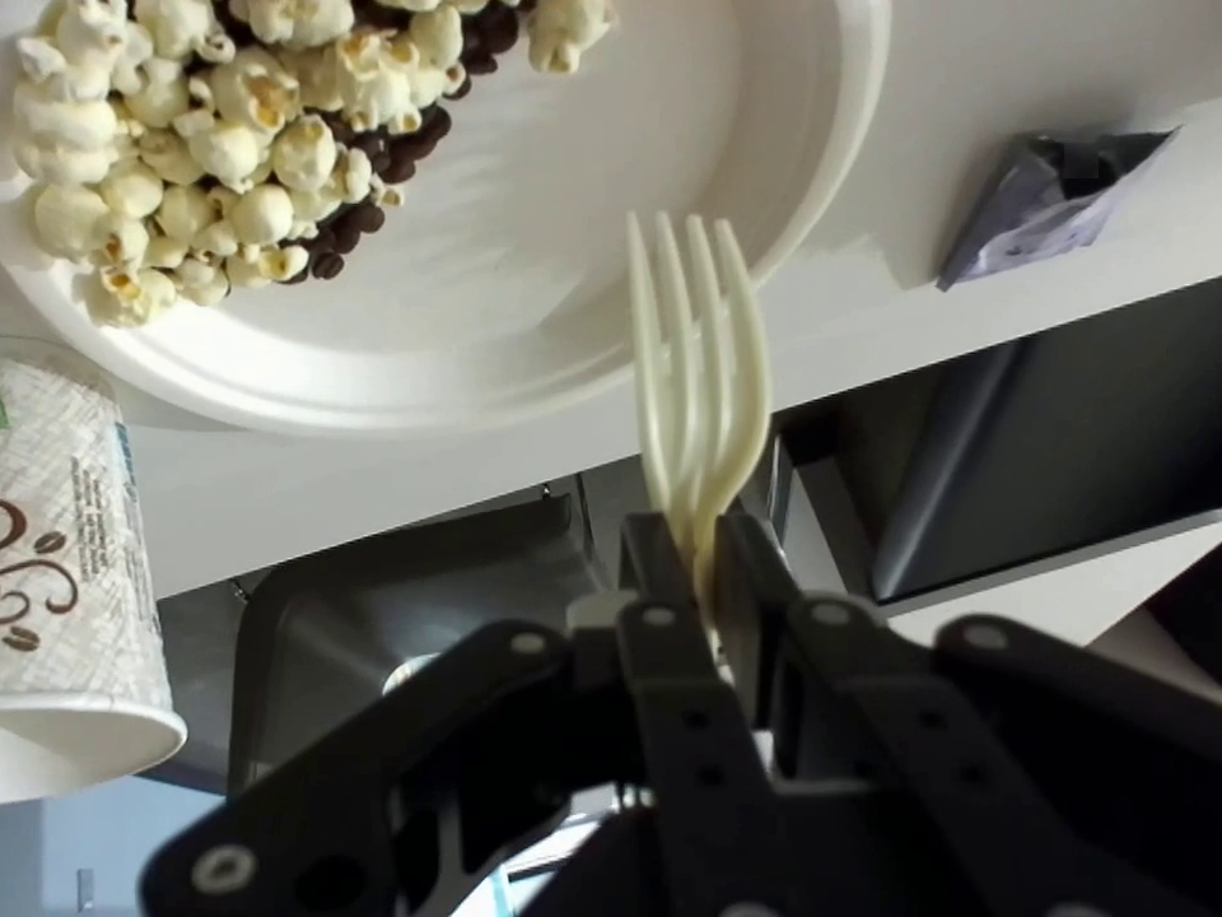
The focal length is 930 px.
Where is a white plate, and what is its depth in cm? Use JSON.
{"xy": [533, 229], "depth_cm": 28.0}
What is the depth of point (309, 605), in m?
1.303
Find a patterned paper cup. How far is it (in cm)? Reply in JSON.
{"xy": [0, 548], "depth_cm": 23.1}
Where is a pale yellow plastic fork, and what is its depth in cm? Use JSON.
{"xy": [700, 380], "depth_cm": 17.5}
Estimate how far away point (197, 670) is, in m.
2.584
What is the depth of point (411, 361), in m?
0.314
